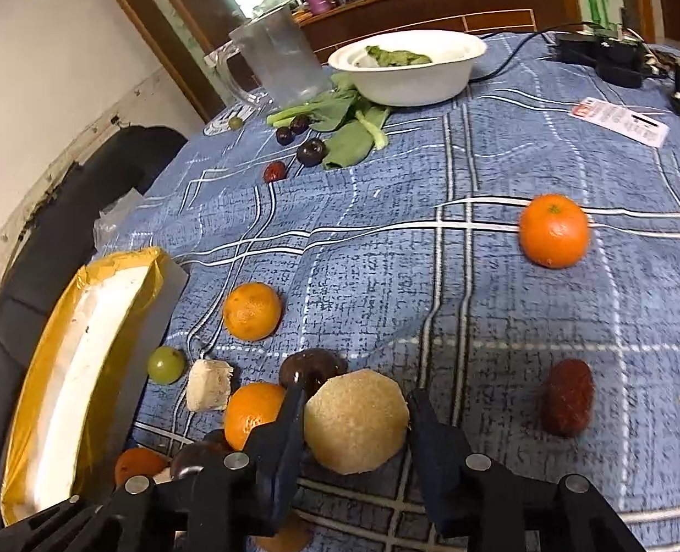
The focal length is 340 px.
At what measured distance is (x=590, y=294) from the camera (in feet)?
0.391

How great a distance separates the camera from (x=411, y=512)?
100mm

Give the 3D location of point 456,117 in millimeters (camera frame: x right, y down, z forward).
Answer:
(93, -132, 244)

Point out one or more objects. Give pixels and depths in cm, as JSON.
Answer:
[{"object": "round tan peeled fruit", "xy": [356, 425], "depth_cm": 9.4}, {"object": "blue checked table", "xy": [606, 370], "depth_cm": 9.9}, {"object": "blue plaid tablecloth", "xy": [551, 326], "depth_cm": 12.1}]

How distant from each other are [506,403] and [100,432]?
0.230 metres

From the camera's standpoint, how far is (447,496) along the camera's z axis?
63 millimetres

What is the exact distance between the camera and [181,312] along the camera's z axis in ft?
0.763

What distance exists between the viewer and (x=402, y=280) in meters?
0.168

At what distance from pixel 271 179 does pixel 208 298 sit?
12.2 centimetres

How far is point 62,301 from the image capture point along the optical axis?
0.283m

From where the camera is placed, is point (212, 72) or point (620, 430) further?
point (212, 72)

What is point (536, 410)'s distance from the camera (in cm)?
10.4

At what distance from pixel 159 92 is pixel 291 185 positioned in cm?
158.2

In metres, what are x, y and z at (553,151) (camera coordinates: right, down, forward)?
(0.140, -0.087, 0.181)

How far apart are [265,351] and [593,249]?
0.180 metres

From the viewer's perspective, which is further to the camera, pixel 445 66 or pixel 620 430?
pixel 445 66

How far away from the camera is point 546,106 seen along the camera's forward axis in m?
0.219
